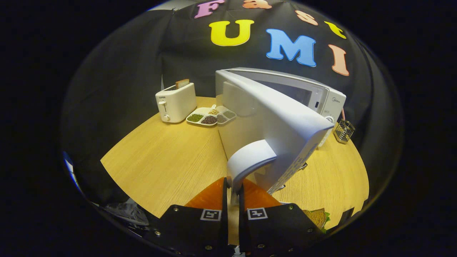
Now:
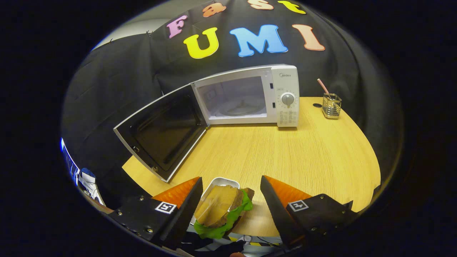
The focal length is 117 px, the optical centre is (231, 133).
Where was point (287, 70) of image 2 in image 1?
[340, 96]
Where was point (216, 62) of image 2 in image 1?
[238, 55]
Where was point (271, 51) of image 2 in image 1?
[300, 62]
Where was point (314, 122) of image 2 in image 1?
[330, 145]
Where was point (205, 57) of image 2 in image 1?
[227, 46]
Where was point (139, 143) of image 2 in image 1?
moved
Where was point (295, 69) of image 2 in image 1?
[343, 98]
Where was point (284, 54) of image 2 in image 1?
[311, 69]
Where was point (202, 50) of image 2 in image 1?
[227, 39]
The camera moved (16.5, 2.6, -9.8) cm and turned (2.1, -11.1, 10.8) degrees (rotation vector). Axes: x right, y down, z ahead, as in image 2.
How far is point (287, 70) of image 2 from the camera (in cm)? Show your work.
Match in image 1: (340, 96)
Lens distortion: too large to triangulate
Estimated depth ≈ 25.2 cm
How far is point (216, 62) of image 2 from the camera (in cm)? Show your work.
Match in image 1: (238, 55)
Lens distortion: too large to triangulate
Estimated depth ≈ 70.5 cm
